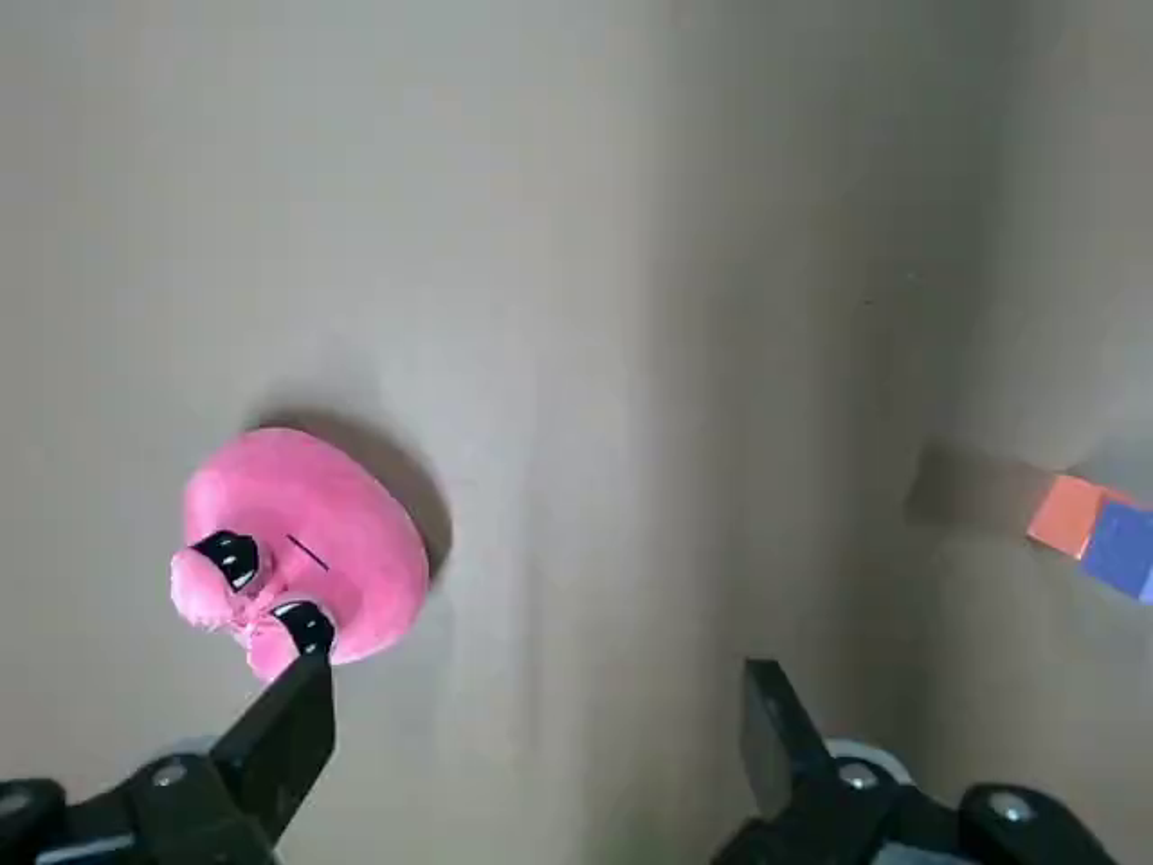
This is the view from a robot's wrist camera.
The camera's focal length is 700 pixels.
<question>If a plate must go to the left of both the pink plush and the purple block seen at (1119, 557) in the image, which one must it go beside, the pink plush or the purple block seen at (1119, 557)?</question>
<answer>The pink plush</answer>
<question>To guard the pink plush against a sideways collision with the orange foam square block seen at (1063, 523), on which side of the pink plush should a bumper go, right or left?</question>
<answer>Right</answer>
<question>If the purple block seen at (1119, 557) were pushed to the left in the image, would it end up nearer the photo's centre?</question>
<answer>Yes</answer>
